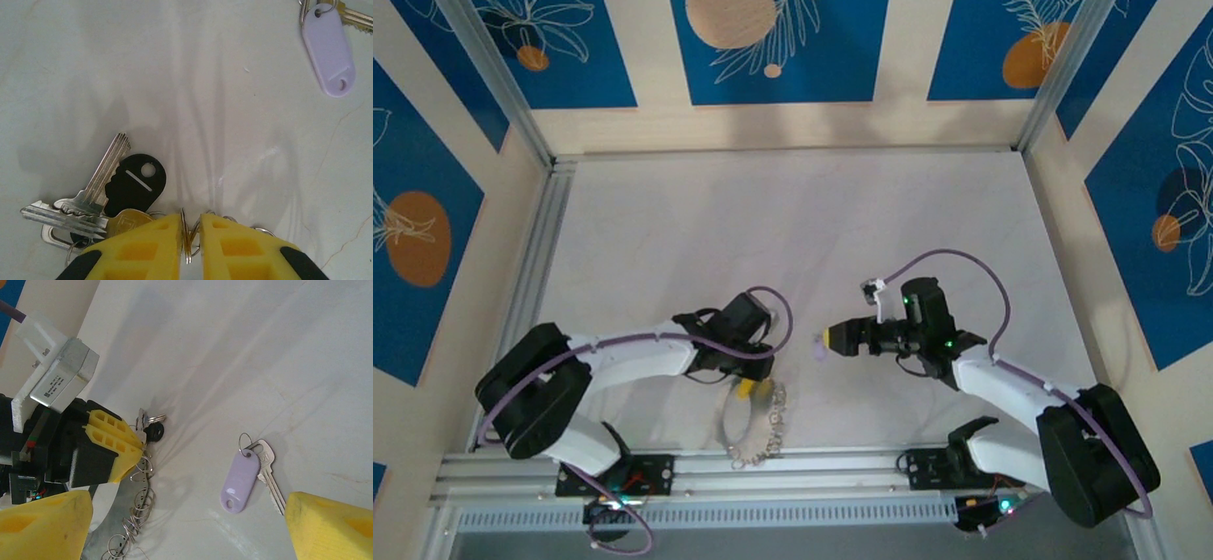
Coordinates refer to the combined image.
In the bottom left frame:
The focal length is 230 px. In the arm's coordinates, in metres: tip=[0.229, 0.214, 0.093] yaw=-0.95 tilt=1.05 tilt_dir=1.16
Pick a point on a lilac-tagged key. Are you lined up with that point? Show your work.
Lilac-tagged key: at (239, 480)
Going straight down, the gripper lands at: (271, 505)
Error right in the picture ≈ -0.022 m
Error up in the picture ≈ 0.017 m
Picture right, in the arm's axes = (cos(yaw), sin(yaw)) = (cos(-0.95), sin(-0.95)) = (0.582, -0.813)
Picture up, in the arm's axes = (-sin(yaw), cos(yaw)) = (0.813, 0.582)
Move = error right × picture right + error up × picture up = -0.022 × (0.582, -0.813) + 0.017 × (0.813, 0.582) = (0.001, 0.028) m
Goal = tip + move = (0.229, 0.214) + (0.001, 0.028) = (0.230, 0.242) m
Distance to move = √(0.001² + 0.028²) = 0.028 m
Lined up (within 0.02 m)? 0.028 ≥ 0.02, so no
